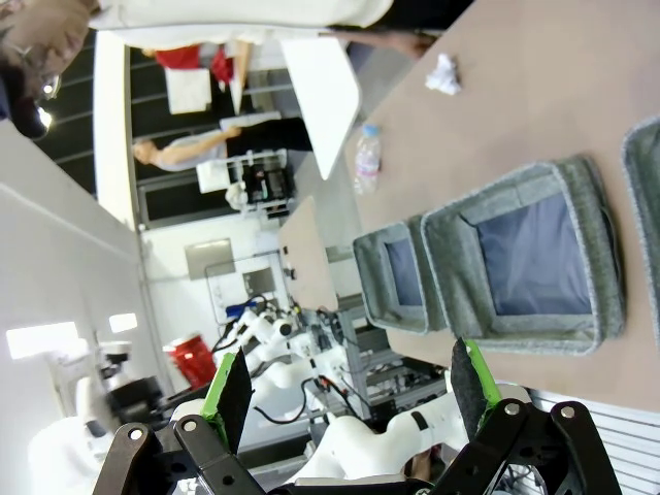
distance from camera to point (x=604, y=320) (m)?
about 0.320 m
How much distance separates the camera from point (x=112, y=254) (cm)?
about 404.3 cm
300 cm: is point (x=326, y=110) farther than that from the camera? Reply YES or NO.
NO
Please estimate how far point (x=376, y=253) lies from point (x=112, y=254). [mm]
about 4107 mm
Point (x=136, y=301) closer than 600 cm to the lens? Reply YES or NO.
YES
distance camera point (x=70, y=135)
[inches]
about 175.4 in
